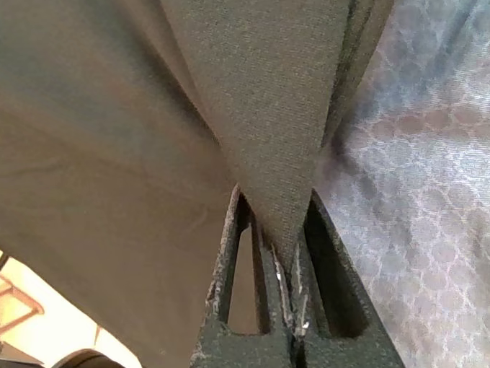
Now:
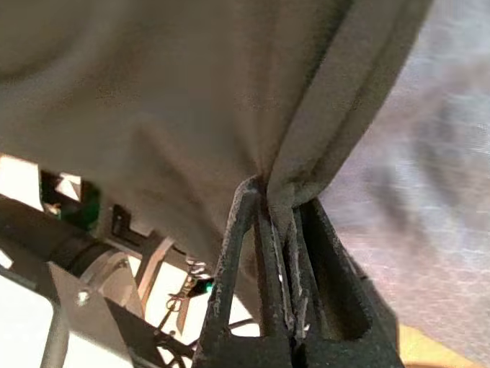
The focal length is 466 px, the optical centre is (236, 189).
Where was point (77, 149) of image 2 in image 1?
[154, 362]
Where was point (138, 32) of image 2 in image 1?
[201, 287]
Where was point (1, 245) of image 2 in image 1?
out of view
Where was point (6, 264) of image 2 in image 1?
out of view
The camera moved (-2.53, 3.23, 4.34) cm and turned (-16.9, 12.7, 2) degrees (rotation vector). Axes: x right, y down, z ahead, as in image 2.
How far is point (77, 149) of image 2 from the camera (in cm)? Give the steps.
In image 1: (154, 362)
Lens distortion: small
Corrected for the turn = (154, 362) rotated by (16.9, -12.7, -2) degrees = (54, 227)
Parallax in y = 227 - 149 = 78 px
Pixels from centre = 227 - 189 = 38 px
Depth = (focal length * move down - pixels from centre * move ahead) / parallax = (466 * 3.23 - 38 * 4.34) / 78 = (1505.18 - 164.92) / 78 = 1340.26 / 78 = 17.2 cm
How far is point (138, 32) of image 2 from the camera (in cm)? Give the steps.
In image 1: (201, 287)
Lens distortion: small
Corrected for the turn = (201, 287) rotated by (16.9, -12.7, -2) degrees = (96, 152)
Parallax in y = 152 - 32 = 120 px
Pixels from centre = 152 - 189 = -37 px
Depth = (focal length * move down - pixels from centre * move ahead) / parallax = (466 * 3.23 - (-37) * 4.34) / 120 = (1505.18 - (-160.58)) / 120 = 1665.76 / 120 = 13.9 cm
